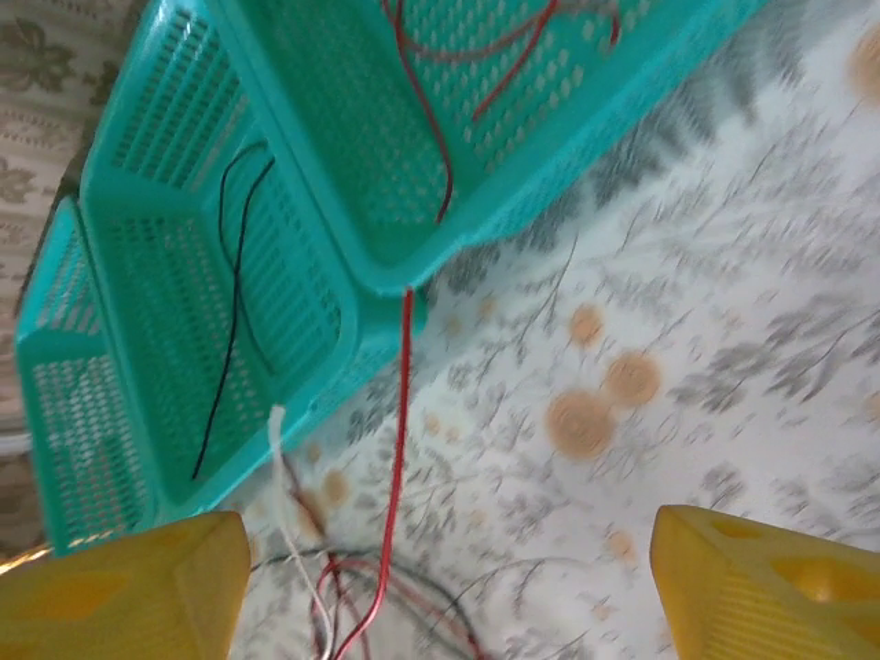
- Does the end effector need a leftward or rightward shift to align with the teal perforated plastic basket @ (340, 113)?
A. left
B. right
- A. left
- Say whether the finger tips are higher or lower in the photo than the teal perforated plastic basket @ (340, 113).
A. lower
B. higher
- A. lower
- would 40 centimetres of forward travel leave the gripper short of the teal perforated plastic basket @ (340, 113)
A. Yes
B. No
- B. No
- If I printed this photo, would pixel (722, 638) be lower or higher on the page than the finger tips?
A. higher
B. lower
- B. lower
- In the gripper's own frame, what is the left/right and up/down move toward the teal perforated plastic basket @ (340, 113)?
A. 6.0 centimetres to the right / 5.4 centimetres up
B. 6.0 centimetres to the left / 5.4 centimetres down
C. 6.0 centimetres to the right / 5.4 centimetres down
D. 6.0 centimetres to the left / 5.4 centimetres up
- D. 6.0 centimetres to the left / 5.4 centimetres up
